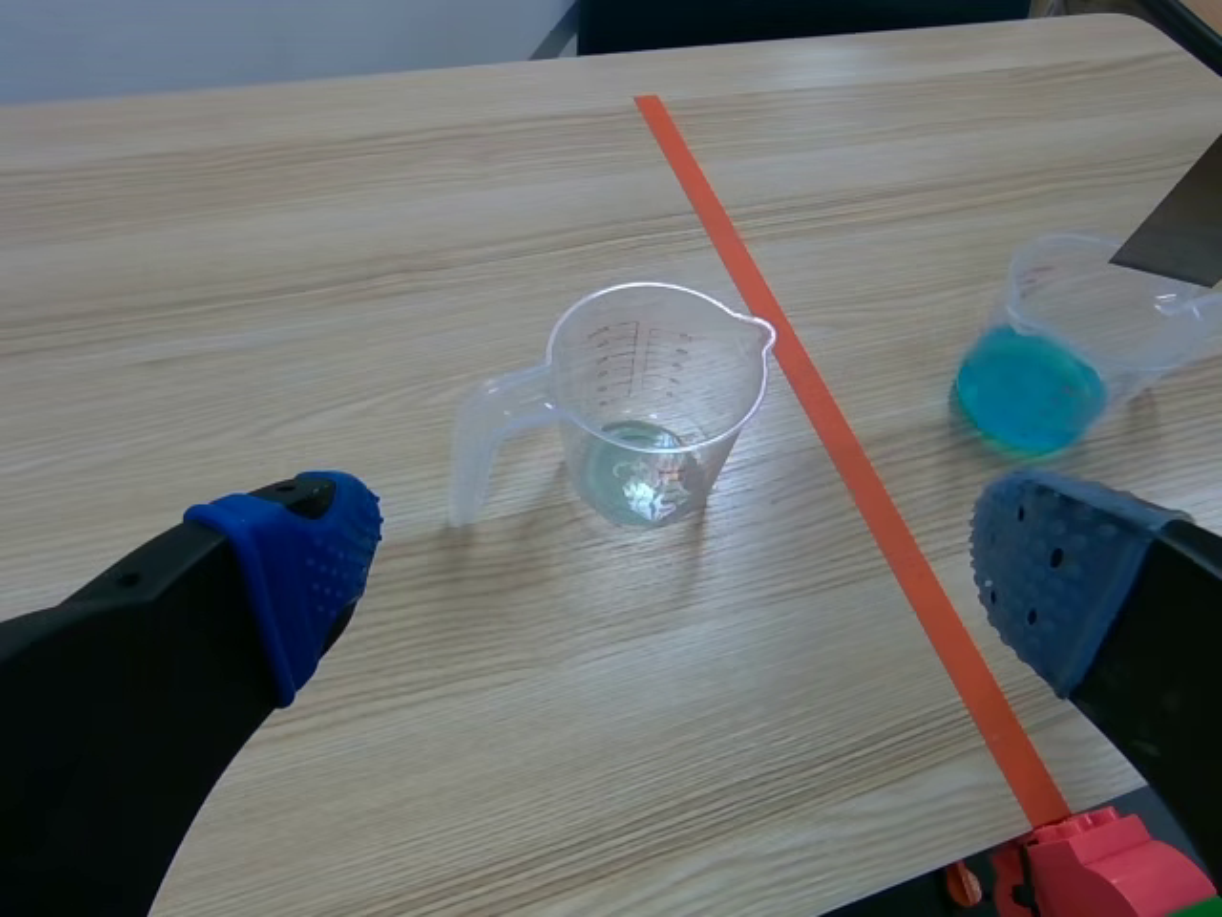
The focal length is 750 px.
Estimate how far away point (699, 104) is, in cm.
57.4
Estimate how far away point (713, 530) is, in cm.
37.7
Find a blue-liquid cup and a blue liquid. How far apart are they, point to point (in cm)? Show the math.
Blue-liquid cup: pixel (1093, 325), depth ≈ 41.7 cm
Blue liquid: pixel (1028, 392), depth ≈ 38.5 cm
Difference across the image ≈ 6.8 cm
Depth difference = 41.7 - 38.5 = 3.2 cm
Total distance = √(difference across the image² + depth difference²) = √(6.8² + 3.2²) = 7.5 cm
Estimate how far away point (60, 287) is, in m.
0.423
